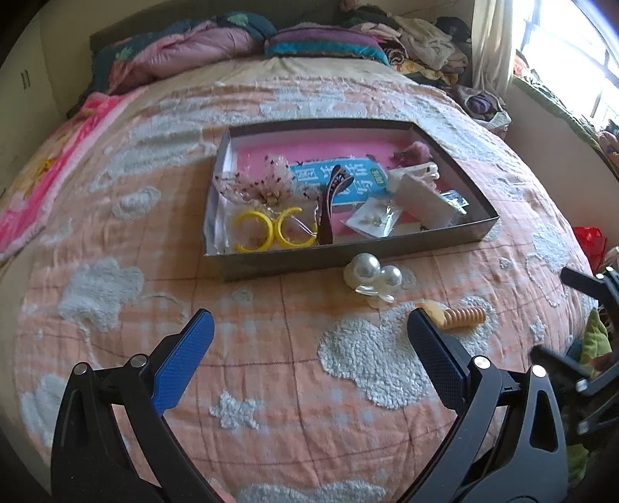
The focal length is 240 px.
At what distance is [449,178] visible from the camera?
0.278 metres

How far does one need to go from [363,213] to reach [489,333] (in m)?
0.181

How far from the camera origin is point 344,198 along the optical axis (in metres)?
0.259

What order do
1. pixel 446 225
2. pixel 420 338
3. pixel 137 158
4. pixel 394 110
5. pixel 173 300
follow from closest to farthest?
pixel 420 338, pixel 173 300, pixel 446 225, pixel 137 158, pixel 394 110

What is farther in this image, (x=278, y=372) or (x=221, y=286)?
(x=221, y=286)

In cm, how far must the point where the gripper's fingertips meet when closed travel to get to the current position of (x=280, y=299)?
6.2

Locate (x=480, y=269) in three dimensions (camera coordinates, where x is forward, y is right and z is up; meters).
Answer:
(0.213, 0.189, -0.025)

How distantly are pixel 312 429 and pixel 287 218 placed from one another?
171mm

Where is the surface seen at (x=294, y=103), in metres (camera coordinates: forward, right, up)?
(0.438, -0.029, 0.301)

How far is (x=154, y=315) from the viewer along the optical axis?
170mm

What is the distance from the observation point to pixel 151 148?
33.7 cm

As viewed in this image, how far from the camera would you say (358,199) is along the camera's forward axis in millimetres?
258

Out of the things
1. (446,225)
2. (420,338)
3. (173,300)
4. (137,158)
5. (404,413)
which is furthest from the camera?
(137,158)

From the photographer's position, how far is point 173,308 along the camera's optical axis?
175mm

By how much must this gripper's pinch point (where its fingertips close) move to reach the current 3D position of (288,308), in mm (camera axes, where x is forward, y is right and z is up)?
(53, -16, -14)

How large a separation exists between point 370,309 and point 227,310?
0.116 metres

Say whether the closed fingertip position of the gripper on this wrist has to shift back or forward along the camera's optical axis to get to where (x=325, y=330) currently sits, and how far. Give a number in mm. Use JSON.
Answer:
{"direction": "forward", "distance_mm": 45}

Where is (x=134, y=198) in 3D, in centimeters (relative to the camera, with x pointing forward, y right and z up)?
(25.4, -23.6, 6.5)

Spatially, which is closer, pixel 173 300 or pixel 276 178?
pixel 173 300

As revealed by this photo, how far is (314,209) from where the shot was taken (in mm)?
209

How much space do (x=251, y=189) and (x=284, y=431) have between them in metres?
0.213

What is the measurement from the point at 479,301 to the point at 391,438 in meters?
0.156

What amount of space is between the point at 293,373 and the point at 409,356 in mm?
93

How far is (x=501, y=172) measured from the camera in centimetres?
33.1

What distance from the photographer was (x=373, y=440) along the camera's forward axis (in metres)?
0.127

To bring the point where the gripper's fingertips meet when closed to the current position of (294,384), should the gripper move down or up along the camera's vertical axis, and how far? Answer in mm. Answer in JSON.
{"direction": "down", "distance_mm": 65}

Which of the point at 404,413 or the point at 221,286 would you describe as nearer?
the point at 404,413
